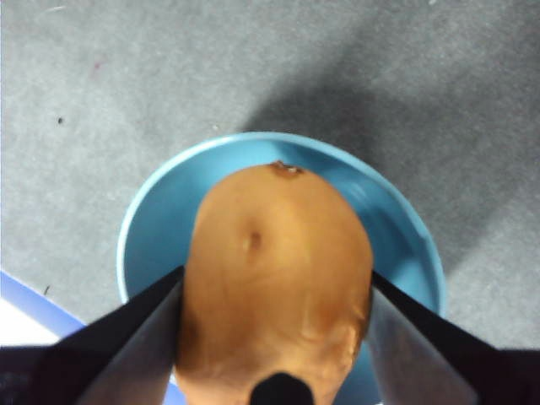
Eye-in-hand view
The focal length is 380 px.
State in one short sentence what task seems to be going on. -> A gripper seems to be placing a tan, potato-like object into a blue bowl or lifting it out.
If you measured from the camera, would the potato located at x=275, y=278 or the spot at pixel x=134, y=92 be closer? -> the potato located at x=275, y=278
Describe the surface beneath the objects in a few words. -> A speckled grey surface
Depth ordering question: the spot at pixel x=494, y=237 in front of the spot at pixel x=418, y=251 relative to the camera? Reply YES or NO. -> NO
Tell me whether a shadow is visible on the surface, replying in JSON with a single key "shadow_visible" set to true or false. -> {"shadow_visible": true}
